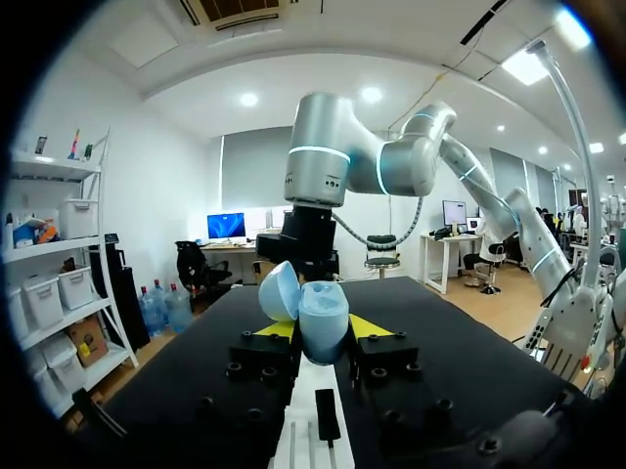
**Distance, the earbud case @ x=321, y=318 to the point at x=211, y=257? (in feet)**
10.0 feet

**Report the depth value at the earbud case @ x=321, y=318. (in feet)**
0.3 feet

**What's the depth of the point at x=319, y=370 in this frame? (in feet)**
0.9 feet

